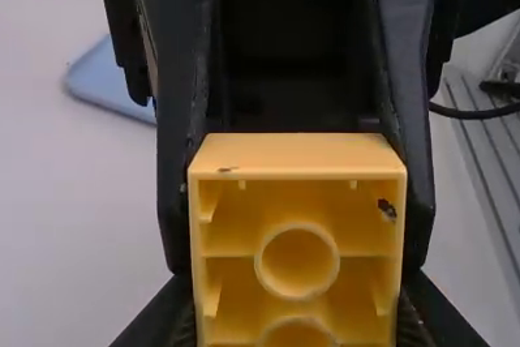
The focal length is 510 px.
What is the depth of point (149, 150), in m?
0.49
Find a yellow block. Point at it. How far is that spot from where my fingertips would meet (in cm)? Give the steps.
Where the fingertips would meet: at (296, 286), depth ≈ 9.5 cm
Yellow block: at (299, 213), depth ≈ 7.6 cm
Ahead = object depth - fingertip depth = 7.6 - 9.5 = -1.9 cm
Right of the fingertips ≈ 0.0 cm
Down from the fingertips ≈ -1.8 cm
Straight-line distance = √(ahead² + right² + down²) = √((-1.9)² + 0.0² + (-1.8)²) = 2.6 cm
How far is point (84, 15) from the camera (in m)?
0.68
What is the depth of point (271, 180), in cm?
7.5
